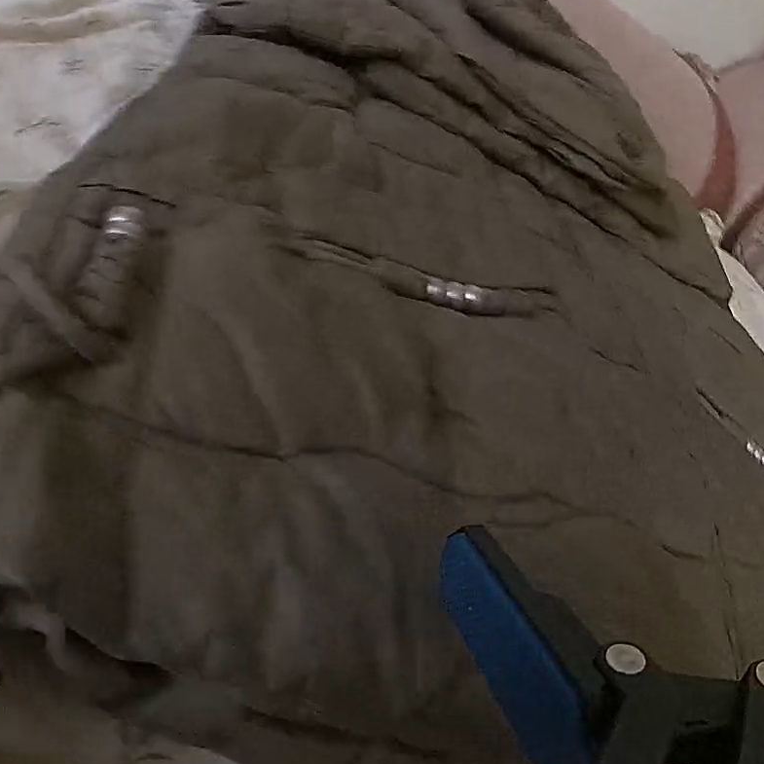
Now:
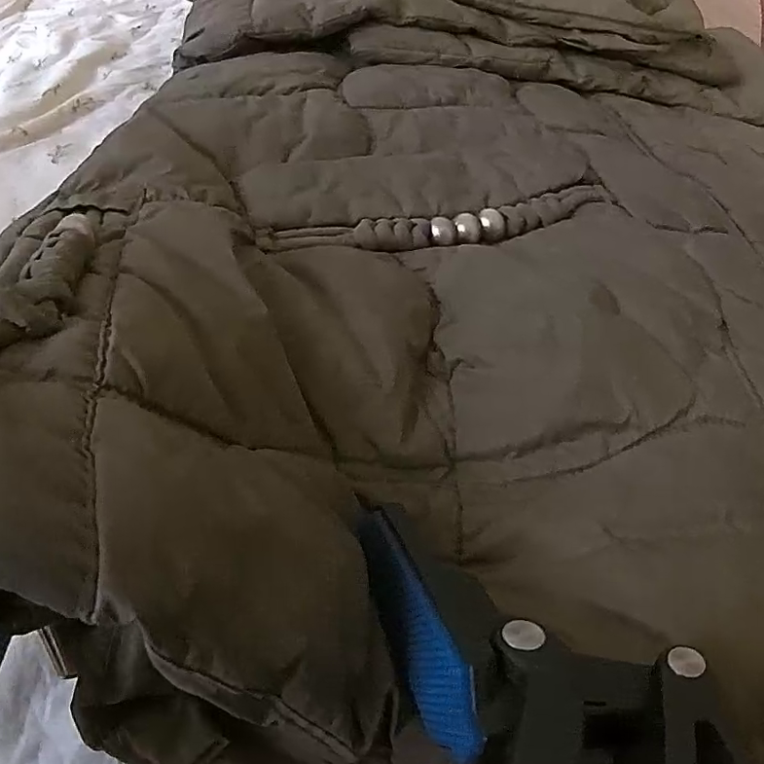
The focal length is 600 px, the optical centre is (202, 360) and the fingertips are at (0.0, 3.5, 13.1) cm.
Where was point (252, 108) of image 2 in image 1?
[291, 111]
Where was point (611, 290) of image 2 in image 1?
[564, 394]
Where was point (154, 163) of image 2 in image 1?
[203, 146]
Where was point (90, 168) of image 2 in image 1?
[135, 130]
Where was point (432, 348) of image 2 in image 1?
[430, 392]
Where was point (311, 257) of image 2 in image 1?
[334, 273]
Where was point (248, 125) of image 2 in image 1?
[287, 128]
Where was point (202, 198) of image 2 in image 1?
[244, 196]
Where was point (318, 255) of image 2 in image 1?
[340, 273]
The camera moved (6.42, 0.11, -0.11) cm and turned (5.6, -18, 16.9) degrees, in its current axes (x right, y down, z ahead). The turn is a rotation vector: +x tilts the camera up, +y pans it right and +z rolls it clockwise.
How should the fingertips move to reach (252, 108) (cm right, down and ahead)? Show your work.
In image 1: (291, 111)
Lens distortion: large, but it has little effect on this depth
With the camera's turn undone = (291, 111) rotated by (-5.6, 18, -16.9) degrees = (415, 116)
Parallax in x = 415 − 252 = 163 px
Pixels from centre = 415 − 202 = 213 px
Depth = (focal length × move right − pixels from centre × move ahead) ÷ parallax = (600 × 6.42 − 213 × (-0.11)) ÷ 163 = (3852 − (-23.43)) ÷ 163 = 3875.43 ÷ 163 = 23.8 cm
Right of the camera ≈ 2.1 cm
Down from the camera ≈ -10.7 cm
From the fingertips = (right, down, depth) − fingertips = (2.1, -10.7, 23.8) − (0.0, 3.5, 13.1) = (2.1, -14.2, 10.7) cm
If I closed now, would that point be between the fingertips? no
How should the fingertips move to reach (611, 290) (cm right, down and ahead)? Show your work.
In image 1: (564, 394)
Lens distortion: large, but it has little effect on this depth
With the camera's turn undone = (564, 394) rotated by (-5.6, 18, -16.9) degrees = (895, 298)
Parallax in x = 895 − 611 = 284 px
Pixels from centre = 895 − 202 = 693 px
Depth = (focal length × move right − pixels from centre × move ahead) ÷ parallax = (600 × 6.42 − 693 × (-0.11)) ÷ 284 = (3852 − (-76.23)) ÷ 284 = 3928.23 ÷ 284 = 13.8 cm
Right of the camera ≈ 11.4 cm
Down from the camera ≈ -2.0 cm
From the fingertips = (right, down, depth) − fingertips = (11.4, -2.0, 13.8) − (0.0, 3.5, 13.1) = (11.4, -5.5, 0.7) cm
If I closed now, would that point be between the fingertips? no
